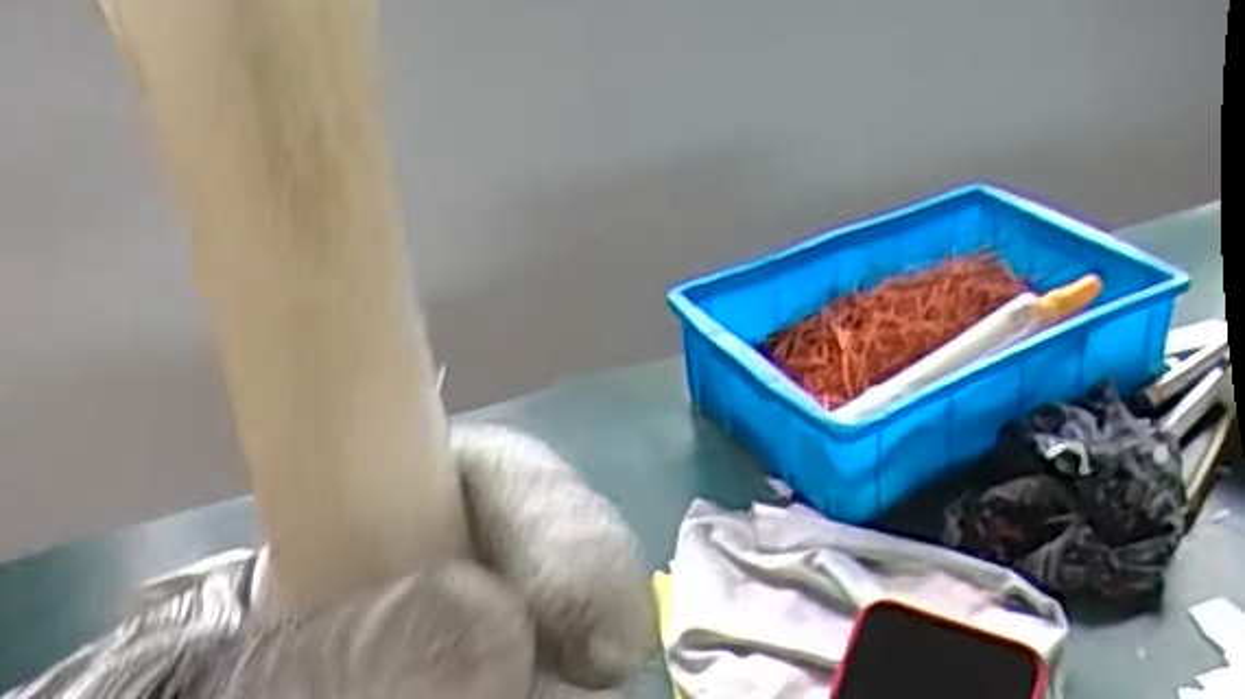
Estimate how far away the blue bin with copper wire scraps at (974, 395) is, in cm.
85.7
